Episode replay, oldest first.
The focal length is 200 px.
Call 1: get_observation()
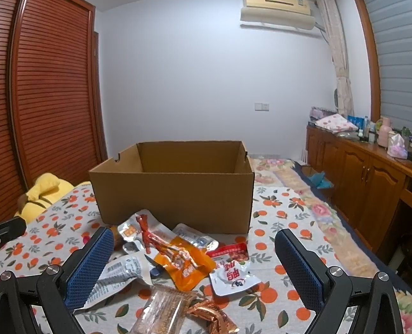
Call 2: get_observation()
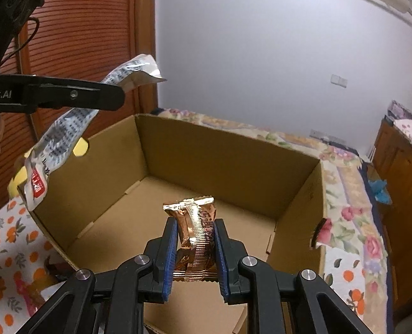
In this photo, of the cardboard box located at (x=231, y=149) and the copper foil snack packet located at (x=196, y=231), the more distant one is the cardboard box.
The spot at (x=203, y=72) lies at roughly 2.04 m from the camera.
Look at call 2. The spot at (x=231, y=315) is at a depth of 0.17 m.
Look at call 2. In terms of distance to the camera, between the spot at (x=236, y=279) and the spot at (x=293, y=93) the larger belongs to the spot at (x=293, y=93).
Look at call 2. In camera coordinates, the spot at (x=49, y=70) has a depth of 0.57 m.
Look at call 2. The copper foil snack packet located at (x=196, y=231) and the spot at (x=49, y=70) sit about 0.94 m from each other.
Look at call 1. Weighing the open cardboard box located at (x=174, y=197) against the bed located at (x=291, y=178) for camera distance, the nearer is the open cardboard box.
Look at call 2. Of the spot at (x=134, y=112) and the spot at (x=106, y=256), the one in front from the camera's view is the spot at (x=106, y=256).
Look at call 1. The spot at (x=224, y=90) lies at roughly 2.22 m from the camera.
